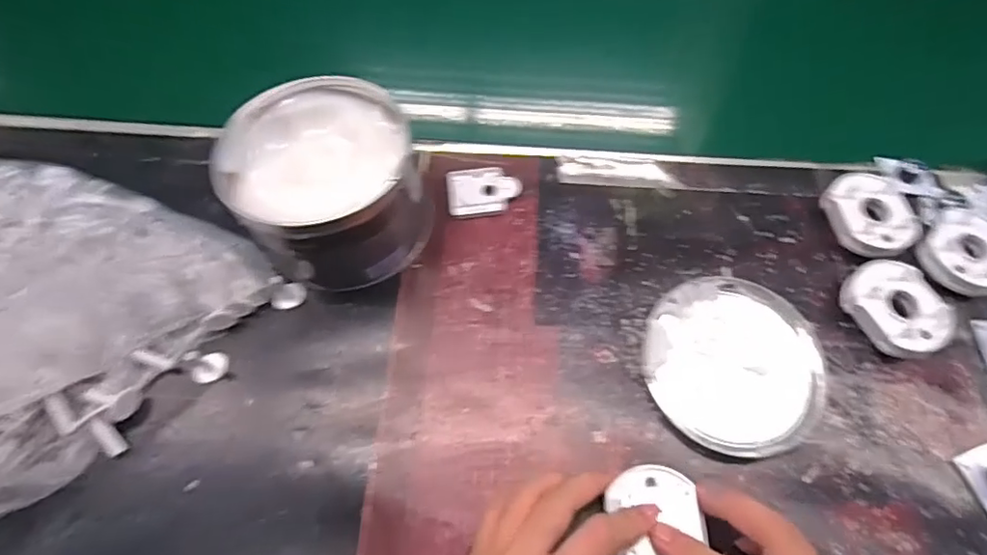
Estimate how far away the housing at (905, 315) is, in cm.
43.8
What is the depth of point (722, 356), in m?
0.41
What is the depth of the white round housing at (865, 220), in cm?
48.5
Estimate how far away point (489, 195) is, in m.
0.49
